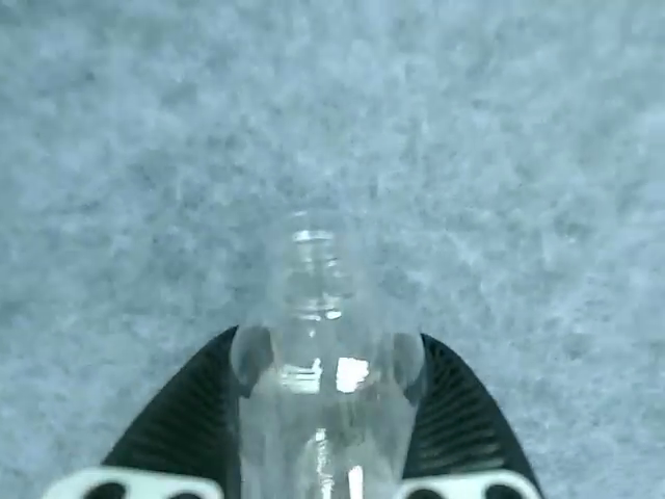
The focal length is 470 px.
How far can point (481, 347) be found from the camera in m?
0.13

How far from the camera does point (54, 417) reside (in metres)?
0.14

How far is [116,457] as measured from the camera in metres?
0.08

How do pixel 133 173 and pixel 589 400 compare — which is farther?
pixel 589 400

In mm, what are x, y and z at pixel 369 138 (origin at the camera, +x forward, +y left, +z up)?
(103, -5, 25)

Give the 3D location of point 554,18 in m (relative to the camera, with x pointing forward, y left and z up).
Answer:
(0.092, -0.041, 0.046)

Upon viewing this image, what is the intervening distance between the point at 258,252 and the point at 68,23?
0.06m

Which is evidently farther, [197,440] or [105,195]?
[105,195]

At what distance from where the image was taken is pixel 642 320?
12.1cm

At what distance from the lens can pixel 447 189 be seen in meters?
0.11

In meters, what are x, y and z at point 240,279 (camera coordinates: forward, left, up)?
(0.119, 0.026, -0.007)

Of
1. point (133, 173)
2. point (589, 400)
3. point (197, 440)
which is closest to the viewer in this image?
point (197, 440)

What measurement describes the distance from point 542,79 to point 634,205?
0.123 ft

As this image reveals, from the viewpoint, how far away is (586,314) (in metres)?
0.12

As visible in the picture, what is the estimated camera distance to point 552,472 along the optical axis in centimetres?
14.4

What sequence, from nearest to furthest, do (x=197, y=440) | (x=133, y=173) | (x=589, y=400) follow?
1. (x=197, y=440)
2. (x=133, y=173)
3. (x=589, y=400)

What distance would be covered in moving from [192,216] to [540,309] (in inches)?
3.54

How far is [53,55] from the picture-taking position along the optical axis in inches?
3.86

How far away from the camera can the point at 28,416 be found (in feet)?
0.46

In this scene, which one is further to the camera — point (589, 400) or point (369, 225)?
point (589, 400)

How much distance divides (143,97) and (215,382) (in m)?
0.06

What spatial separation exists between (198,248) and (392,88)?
2.34 inches

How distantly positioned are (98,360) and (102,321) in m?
0.01
